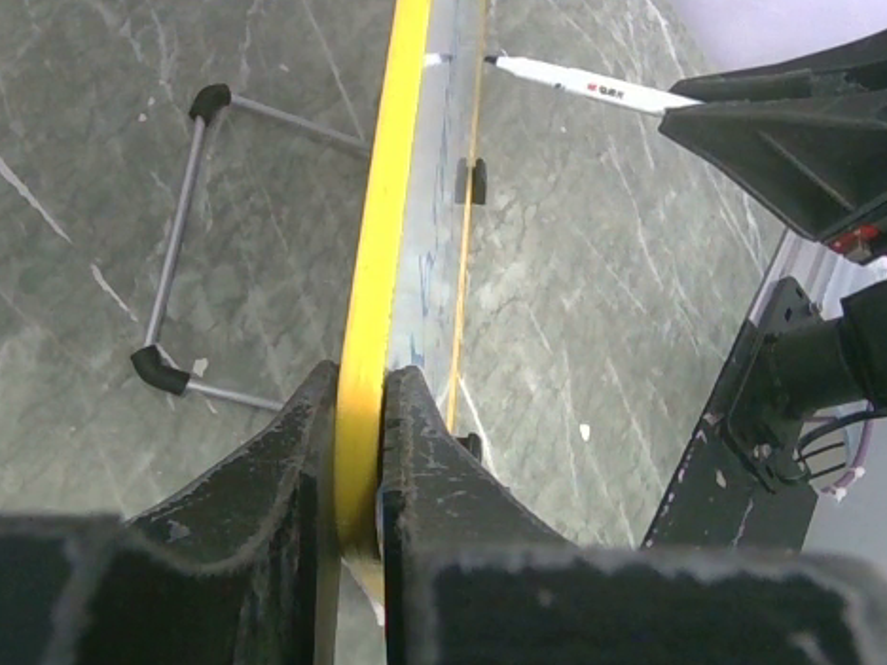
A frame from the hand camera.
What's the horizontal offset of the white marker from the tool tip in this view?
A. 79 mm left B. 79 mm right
B. 79 mm right
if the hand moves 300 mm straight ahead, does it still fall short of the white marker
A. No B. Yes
A. No
